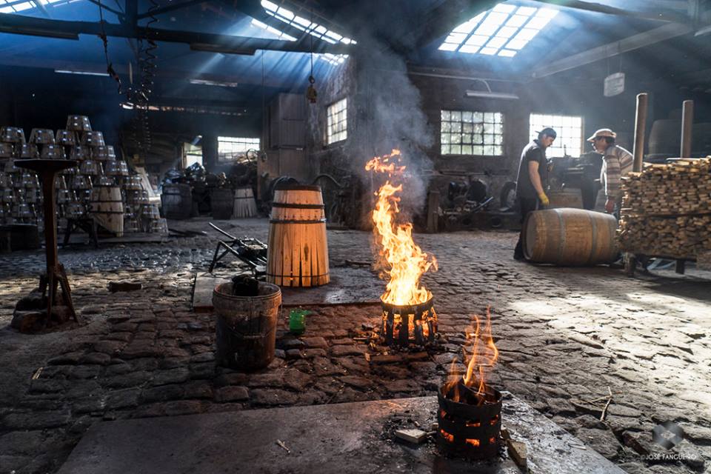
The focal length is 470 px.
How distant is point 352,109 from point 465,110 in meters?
4.18

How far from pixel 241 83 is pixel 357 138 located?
806 centimetres

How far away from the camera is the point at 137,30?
1057 cm

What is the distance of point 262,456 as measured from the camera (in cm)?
199

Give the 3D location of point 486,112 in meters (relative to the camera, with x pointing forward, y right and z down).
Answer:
(16.91, 4.76, -4.52)

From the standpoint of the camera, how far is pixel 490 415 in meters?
1.99

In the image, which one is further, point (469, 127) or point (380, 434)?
point (469, 127)

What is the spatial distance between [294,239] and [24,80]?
856 inches

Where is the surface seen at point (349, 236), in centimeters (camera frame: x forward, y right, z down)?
(1166, -14, -1)

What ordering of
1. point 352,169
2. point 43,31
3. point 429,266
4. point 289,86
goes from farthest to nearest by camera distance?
1. point 289,86
2. point 352,169
3. point 43,31
4. point 429,266

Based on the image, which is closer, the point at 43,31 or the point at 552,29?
the point at 43,31

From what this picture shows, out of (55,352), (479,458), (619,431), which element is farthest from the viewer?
(55,352)

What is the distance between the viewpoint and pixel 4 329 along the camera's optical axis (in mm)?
3814

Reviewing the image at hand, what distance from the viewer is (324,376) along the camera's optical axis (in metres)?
2.99

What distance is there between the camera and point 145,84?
11.2 metres

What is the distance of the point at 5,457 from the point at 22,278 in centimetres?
484

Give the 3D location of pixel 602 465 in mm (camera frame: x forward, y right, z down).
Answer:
(1962, 1039, 961)

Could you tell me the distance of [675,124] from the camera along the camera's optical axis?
50.0 feet

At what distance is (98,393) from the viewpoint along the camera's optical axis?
2688mm

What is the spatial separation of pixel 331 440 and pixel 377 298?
9.20ft

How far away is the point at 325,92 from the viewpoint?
18.3 metres

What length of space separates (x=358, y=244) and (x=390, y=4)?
7.87m
